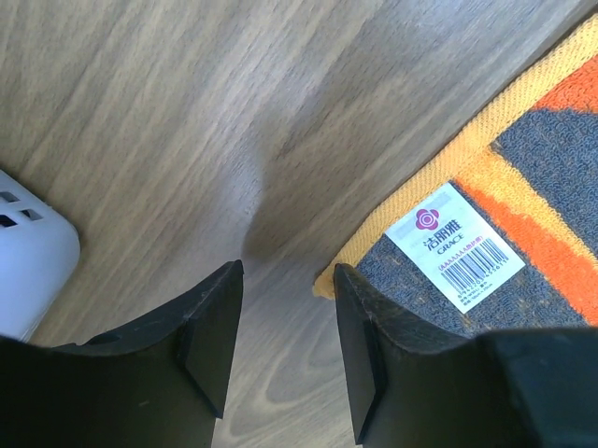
the white label grip opening: 3.1 cm.
estimated depth of the white label: 14.5 cm.
